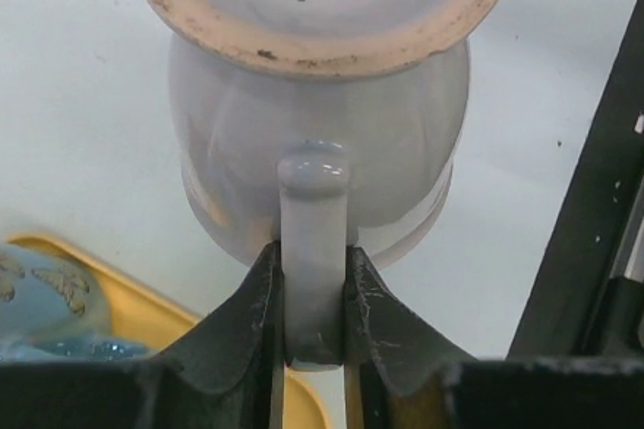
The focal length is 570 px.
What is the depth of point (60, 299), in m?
0.262
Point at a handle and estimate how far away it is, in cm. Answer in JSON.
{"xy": [313, 174], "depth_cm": 11.2}
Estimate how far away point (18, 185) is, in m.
0.343
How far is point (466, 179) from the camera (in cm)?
31.9
